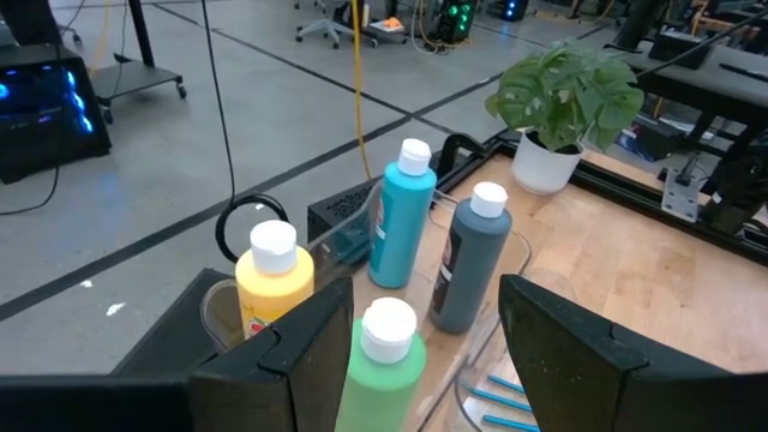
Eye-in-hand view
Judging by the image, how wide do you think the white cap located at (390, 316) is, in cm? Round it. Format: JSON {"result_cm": 3}
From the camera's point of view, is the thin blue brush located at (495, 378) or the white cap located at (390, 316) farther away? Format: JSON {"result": "thin blue brush"}
